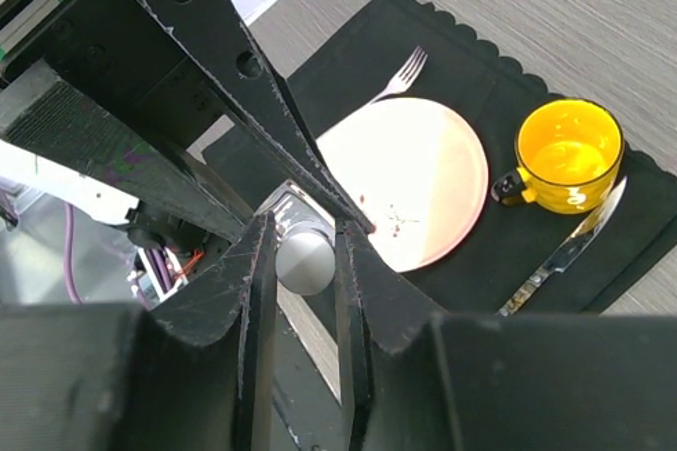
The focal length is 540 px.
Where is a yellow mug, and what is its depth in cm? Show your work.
Position in the image: (570, 141)
Opposite edges: (543, 205), (592, 102)
Span in the image = √((592 - 543)² + (205 - 102)²) = 114 px
Actual span ≈ 10.6 cm
Distance = focal length · actual span / span in the image = 540 · 10.6 / 114 = 50.2 cm
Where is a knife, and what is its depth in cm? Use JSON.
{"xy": [590, 226], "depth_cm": 51.5}
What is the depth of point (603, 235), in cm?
50.9
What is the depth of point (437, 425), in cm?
3.7
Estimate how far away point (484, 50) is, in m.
0.645
